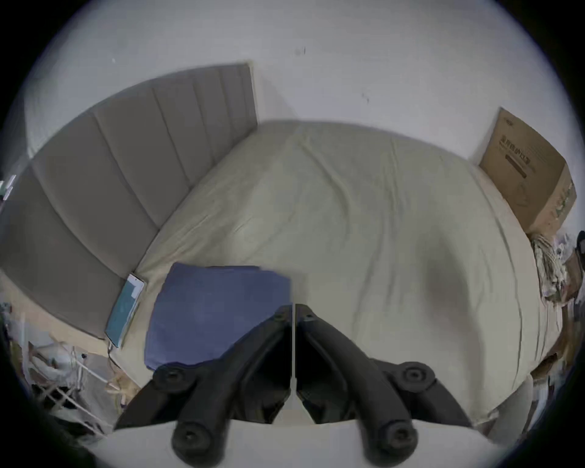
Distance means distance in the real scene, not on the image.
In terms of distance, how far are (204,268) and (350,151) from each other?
62.0 centimetres

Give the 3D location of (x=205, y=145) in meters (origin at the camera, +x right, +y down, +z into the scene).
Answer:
(-0.300, -0.310, 0.499)

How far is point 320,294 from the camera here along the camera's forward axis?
0.264m

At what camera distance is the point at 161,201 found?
0.376 metres

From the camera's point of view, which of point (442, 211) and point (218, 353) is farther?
point (442, 211)

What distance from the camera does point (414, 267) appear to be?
277 millimetres

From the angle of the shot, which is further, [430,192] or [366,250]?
[430,192]

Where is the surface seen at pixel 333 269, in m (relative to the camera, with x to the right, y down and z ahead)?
(0.070, 0.059, 0.291)

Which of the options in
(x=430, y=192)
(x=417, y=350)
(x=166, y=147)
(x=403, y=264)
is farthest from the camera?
(x=430, y=192)

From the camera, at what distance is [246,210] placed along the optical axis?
39.8 cm

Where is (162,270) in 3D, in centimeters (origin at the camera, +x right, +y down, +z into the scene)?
(-28.1, 7.7, 30.0)

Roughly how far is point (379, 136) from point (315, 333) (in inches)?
38.49

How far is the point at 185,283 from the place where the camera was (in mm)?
268

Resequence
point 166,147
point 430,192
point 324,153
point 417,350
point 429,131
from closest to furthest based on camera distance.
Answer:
1. point 417,350
2. point 166,147
3. point 430,192
4. point 324,153
5. point 429,131

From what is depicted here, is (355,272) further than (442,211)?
No

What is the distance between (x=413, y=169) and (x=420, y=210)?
10.23 inches

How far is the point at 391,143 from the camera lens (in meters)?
0.672

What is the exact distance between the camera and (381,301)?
245 millimetres

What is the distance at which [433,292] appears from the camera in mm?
240

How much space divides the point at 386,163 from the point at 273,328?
64.9 cm

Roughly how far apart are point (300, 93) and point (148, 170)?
0.811 meters

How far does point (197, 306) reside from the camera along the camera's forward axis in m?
0.240

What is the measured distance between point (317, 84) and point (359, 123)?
30.7cm
